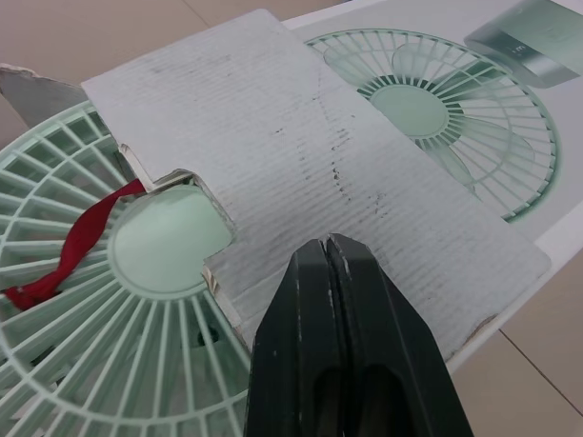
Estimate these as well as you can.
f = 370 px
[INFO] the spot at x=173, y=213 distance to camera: 115mm
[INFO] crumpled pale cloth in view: No
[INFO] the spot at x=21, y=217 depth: 116mm
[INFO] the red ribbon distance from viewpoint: 112mm
